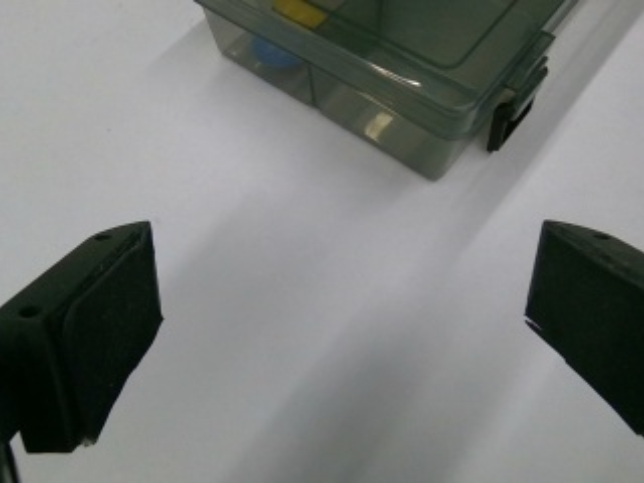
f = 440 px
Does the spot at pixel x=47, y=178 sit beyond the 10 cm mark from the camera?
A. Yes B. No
A

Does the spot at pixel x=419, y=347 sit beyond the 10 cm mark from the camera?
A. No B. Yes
B

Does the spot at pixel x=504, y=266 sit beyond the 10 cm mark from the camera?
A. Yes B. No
A

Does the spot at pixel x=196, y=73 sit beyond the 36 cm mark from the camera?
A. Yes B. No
B

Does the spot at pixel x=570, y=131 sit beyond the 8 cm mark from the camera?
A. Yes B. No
A

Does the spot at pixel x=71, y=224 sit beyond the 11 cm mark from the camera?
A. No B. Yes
B

